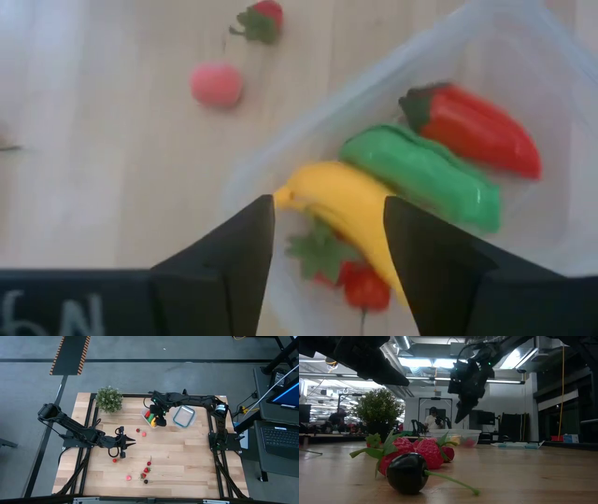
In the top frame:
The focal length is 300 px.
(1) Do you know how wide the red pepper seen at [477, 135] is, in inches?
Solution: It measures about 1.2 in.
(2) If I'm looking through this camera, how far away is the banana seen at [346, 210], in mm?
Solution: That's 155 mm.
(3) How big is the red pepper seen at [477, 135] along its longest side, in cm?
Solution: I'd put the red pepper seen at [477, 135] at 7.7 cm.
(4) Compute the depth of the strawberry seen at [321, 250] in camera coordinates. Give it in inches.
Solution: Close to 6.2 in.
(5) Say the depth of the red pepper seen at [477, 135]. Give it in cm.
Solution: Approximately 15.4 cm.
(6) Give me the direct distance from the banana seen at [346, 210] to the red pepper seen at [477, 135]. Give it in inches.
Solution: About 3.1 in.
